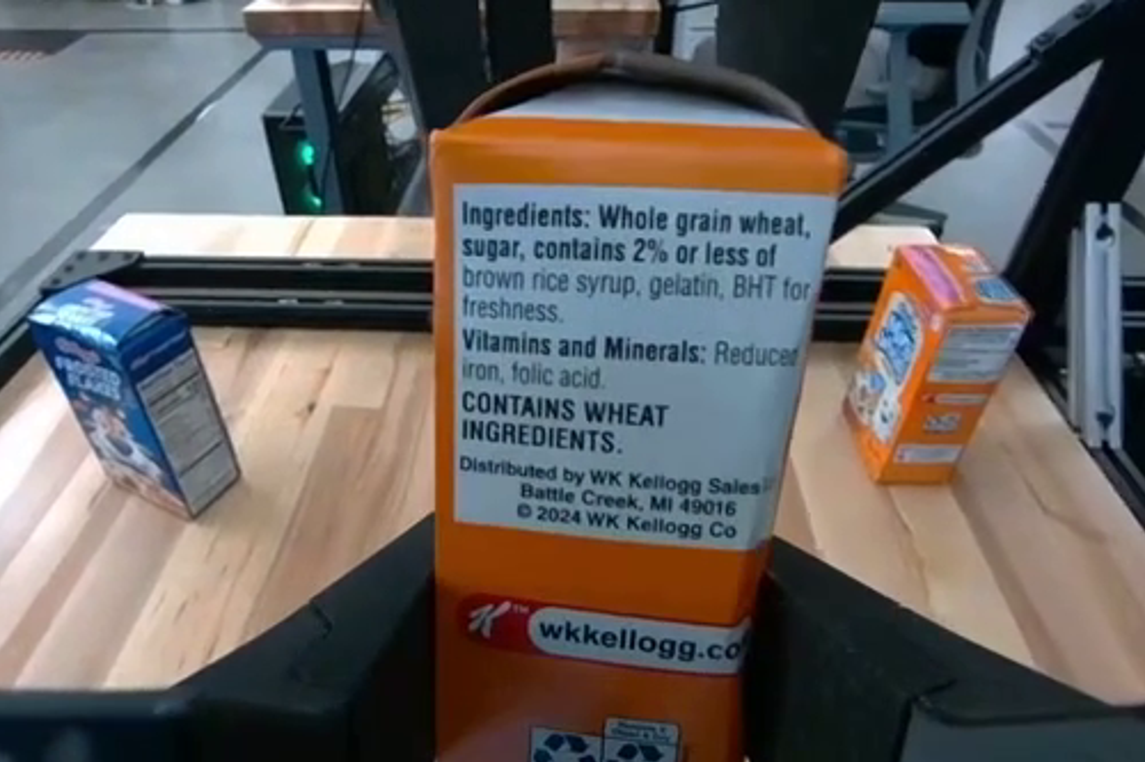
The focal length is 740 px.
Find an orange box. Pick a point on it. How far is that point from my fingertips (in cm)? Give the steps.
Where the fingertips would meet: at (591, 547), depth: about 11.0 cm
Orange box: at (637, 195), depth: about 7.0 cm
Forward = object depth - fingertip depth = 7.0 - 11.0 = -4.0 cm
Right of the fingertips: about 0.1 cm
Down from the fingertips: about -4.0 cm
Straight-line distance = sqrt(forward^2 + right^2 + down^2) = sqrt((-4.0)^2 + 0.1^2 + (-4.0)^2) = 5.7 cm
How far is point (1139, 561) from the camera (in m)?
0.394
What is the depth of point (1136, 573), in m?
0.389
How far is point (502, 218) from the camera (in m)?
0.072
